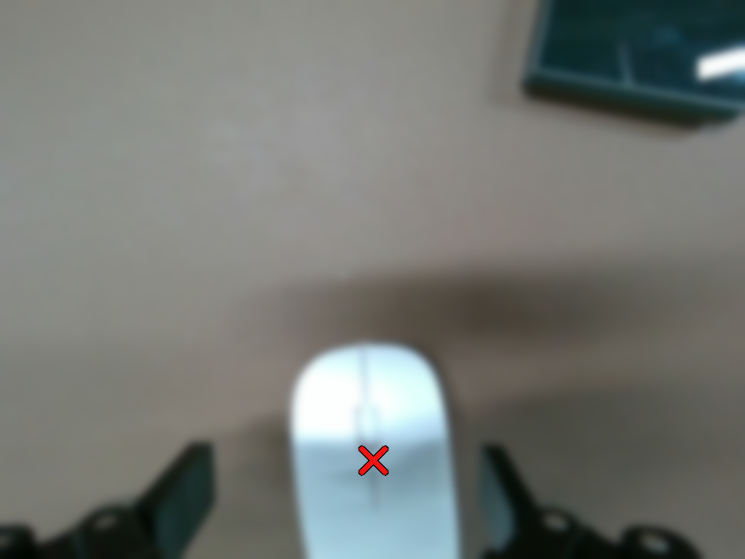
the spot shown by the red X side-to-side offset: Right by 0.9 centimetres
